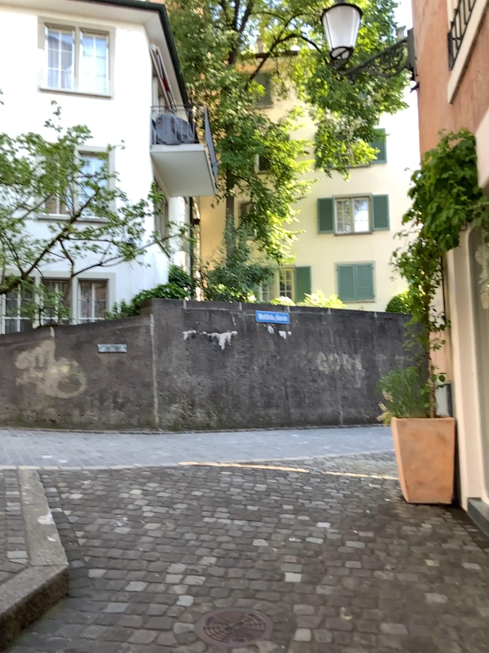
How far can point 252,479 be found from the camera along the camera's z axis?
14.3 feet

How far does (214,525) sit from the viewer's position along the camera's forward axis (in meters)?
3.23

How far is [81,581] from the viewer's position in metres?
2.52

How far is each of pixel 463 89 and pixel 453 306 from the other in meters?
1.46

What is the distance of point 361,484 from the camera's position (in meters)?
4.39

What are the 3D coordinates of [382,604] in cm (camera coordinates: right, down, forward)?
(57, 116, 226)

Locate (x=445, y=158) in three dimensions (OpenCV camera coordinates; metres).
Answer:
(1.20, -0.99, 3.24)

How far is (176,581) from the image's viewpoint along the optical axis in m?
2.50

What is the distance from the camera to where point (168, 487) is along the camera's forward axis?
4016 millimetres

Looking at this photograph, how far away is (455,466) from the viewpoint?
4016 millimetres

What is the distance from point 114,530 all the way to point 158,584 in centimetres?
75

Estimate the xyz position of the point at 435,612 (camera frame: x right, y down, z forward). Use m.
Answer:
(0.77, 1.16, 2.19)

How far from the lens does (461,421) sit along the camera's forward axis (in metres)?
3.84

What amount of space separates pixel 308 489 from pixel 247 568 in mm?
1554

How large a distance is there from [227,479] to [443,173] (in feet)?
8.98

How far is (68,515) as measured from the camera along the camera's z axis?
3383mm

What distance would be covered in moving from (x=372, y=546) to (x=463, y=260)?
2009 millimetres
